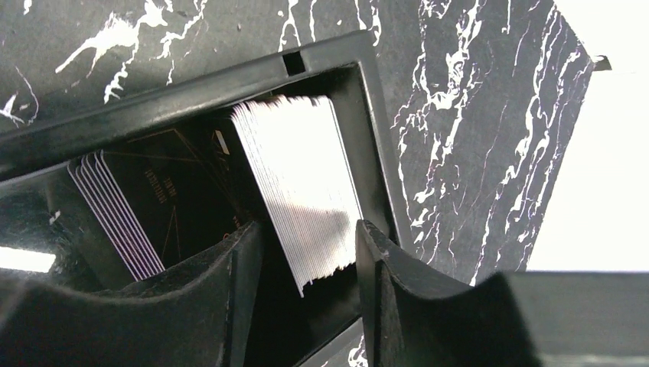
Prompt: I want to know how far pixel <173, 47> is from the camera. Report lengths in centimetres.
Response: Roughly 15.5cm.

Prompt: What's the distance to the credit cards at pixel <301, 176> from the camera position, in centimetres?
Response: About 14.1cm from the camera.

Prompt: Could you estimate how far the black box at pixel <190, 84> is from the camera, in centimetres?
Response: Around 9.2cm.

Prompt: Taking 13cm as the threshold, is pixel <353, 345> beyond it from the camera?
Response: Yes.

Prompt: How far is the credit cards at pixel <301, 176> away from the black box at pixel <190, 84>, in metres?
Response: approx 0.061m

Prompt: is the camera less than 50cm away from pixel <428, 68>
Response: Yes.

